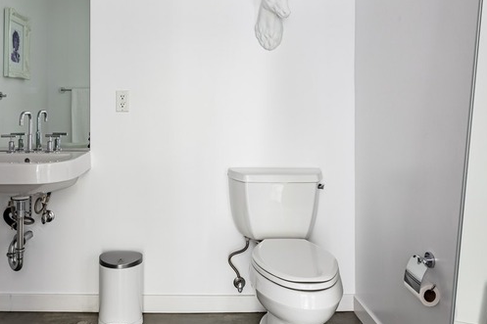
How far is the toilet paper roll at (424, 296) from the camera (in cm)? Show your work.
Edges: (405, 286), (438, 288)
Real size ~ 11.8 cm
Size in pixels = sqrt((438 - 405)**2 + (288 - 286)**2) = 33 px
Focal length ~ 440 px
Depth = focal length * real size / size in pixels = 440 * 11.8 / 33 = 157.3 cm
